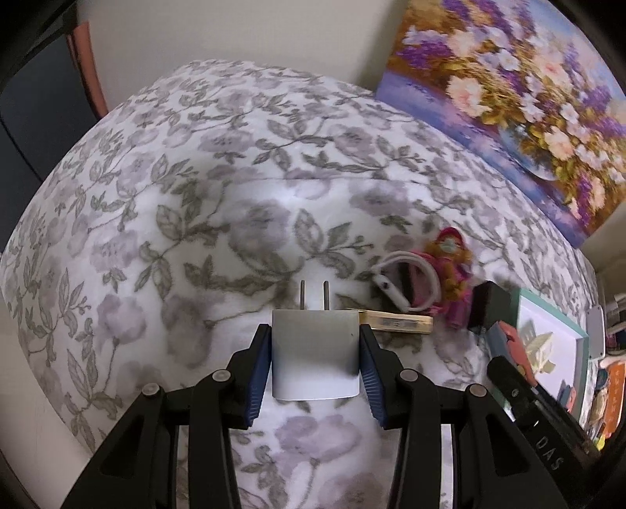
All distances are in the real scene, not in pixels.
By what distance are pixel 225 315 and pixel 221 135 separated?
0.238m

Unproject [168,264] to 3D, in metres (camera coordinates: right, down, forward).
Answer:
(-0.135, -0.005, 0.198)

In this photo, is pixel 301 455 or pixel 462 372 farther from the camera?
pixel 462 372

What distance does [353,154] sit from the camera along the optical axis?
0.917 feet

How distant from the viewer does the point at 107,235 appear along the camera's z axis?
199 mm

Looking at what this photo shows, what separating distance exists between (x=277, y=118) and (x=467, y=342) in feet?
1.226

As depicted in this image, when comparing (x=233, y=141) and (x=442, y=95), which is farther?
(x=442, y=95)

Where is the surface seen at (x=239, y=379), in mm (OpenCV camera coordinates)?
(-25, 38, 73)

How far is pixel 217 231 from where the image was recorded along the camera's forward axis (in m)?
0.216

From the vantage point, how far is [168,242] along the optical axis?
0.675 ft

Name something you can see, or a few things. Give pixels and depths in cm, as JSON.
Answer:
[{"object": "white square plug charger", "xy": [315, 354], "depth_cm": 10.4}]

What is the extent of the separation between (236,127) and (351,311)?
0.299 metres

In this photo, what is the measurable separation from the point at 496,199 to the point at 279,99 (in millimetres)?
389

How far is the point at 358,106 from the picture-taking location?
1.095ft

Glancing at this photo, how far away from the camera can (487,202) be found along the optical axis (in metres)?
0.287

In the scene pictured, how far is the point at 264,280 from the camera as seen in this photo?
8.06 inches

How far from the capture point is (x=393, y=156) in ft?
0.950
